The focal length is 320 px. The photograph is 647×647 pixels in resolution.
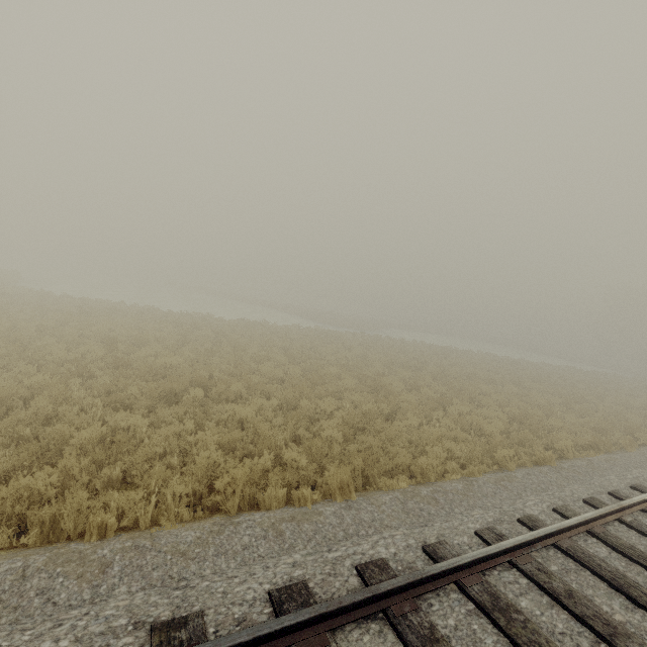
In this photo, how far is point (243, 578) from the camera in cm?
352

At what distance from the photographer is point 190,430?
759 cm

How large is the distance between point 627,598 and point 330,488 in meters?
4.10

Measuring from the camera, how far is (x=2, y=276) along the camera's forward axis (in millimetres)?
30953

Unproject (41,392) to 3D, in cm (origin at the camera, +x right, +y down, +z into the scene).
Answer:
(-697, 171, 801)

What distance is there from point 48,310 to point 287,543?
2033 centimetres

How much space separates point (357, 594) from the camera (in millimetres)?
3266

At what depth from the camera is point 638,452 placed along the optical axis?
10648 millimetres

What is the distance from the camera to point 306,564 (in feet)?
12.6

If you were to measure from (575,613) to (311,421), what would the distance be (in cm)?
691

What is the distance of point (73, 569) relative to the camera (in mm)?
3412

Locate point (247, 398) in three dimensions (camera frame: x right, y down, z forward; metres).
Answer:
(-2.43, 2.40, 10.30)

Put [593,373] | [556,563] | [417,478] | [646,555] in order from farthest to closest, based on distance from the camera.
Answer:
[593,373], [417,478], [646,555], [556,563]

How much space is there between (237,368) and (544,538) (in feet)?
33.6

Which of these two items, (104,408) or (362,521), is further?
(104,408)

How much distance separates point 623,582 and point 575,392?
20.3 metres

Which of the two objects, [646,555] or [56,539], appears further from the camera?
[646,555]

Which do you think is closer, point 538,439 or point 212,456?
point 212,456

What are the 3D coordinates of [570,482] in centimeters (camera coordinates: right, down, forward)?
(572, 368, 748)

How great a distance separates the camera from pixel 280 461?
6.80 m

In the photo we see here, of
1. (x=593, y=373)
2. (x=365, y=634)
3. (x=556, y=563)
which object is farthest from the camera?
(x=593, y=373)

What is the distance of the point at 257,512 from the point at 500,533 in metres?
3.73
